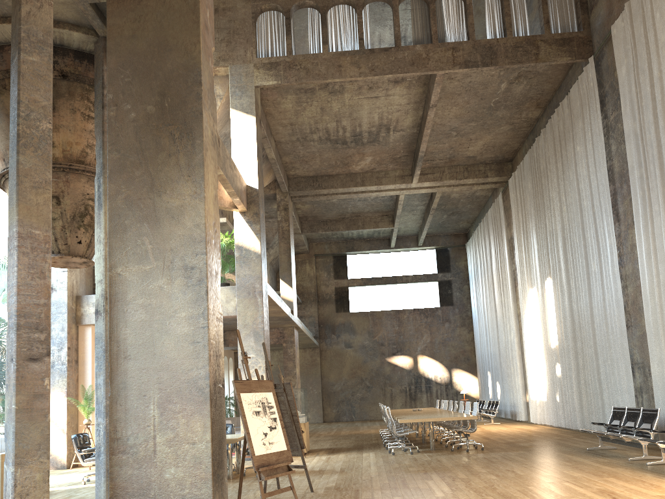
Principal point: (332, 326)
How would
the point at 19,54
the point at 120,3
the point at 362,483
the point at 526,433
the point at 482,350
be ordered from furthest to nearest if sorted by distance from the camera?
the point at 482,350
the point at 526,433
the point at 362,483
the point at 120,3
the point at 19,54

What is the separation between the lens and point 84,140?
8.46 metres

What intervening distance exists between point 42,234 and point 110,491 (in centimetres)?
268

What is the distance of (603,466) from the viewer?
901 cm

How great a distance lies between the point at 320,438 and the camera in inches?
712

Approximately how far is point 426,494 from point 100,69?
712cm

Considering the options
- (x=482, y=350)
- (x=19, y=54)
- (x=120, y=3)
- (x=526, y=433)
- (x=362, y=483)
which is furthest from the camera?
(x=482, y=350)

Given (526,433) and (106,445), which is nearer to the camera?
(106,445)

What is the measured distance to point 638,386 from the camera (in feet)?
39.6

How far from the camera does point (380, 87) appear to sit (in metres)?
15.1

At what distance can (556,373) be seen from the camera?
16.6 metres

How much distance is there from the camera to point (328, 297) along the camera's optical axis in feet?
98.4

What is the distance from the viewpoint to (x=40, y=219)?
5.64m

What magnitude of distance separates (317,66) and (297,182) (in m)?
7.43

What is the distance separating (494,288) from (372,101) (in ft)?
35.4

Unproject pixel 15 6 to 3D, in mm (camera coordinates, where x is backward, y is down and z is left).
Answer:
(-5859, -3282, 3250)

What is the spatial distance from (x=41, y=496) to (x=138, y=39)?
5000 millimetres

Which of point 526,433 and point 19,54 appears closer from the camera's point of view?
point 19,54

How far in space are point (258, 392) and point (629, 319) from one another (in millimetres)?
9447

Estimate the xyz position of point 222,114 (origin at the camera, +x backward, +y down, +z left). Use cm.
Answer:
(-1490, -553, 287)

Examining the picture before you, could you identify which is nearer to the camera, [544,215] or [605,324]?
[605,324]

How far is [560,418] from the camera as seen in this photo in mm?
16607

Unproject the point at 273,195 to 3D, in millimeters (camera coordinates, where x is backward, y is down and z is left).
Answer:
(-21147, -4869, 2202)
